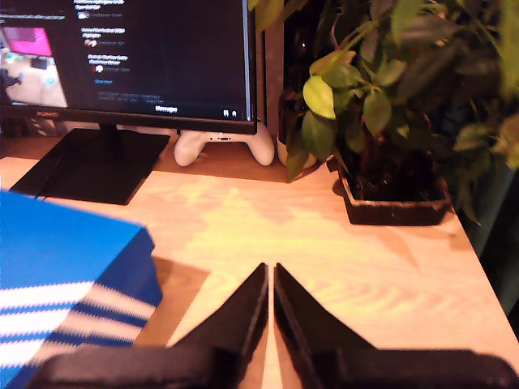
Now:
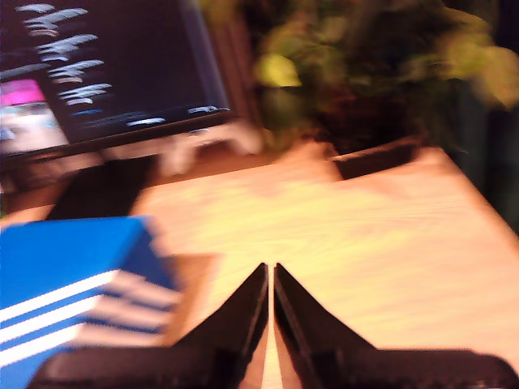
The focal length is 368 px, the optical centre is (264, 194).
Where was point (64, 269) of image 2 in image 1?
[34, 265]
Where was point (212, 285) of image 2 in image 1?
[189, 306]
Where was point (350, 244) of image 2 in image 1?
[345, 301]
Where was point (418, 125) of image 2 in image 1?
[444, 188]
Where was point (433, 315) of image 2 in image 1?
out of view
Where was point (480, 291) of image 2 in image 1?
out of view
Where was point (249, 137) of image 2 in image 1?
[265, 147]
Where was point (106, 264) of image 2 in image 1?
[82, 274]
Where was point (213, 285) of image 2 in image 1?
[190, 307]
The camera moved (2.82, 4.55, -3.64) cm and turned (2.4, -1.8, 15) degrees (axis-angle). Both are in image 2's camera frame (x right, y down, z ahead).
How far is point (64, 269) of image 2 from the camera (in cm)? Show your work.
Match in image 1: (34, 265)
Lens distortion: small
Without the rotation = (34, 265) rotated by (-2.4, 1.8, -15) degrees = (75, 335)
Shift in y = 335 − 269 = 66 px
Pixels from centre = 335 − 194 = 141 px
Depth = (focal length × move down − pixels from centre × move ahead) / shift = (368 × 4.55 − 141 × (-3.64)) / 66 = (1674.4 − (-513.24)) / 66 = 2187.64 / 66 = 33.1 cm
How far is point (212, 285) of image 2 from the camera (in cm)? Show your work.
Match in image 1: (189, 306)
Lens distortion: small
Without the rotation = (189, 306) rotated by (-2.4, 1.8, -15) degrees = (234, 337)
Shift in y = 337 − 285 = 52 px
Pixels from centre = 337 − 194 = 143 px
Depth = (focal length × move down − pixels from centre × move ahead) / shift = (368 × 4.55 − 143 × (-3.64)) / 52 = (1674.4 − (-520.52)) / 52 = 2194.92 / 52 = 42.2 cm
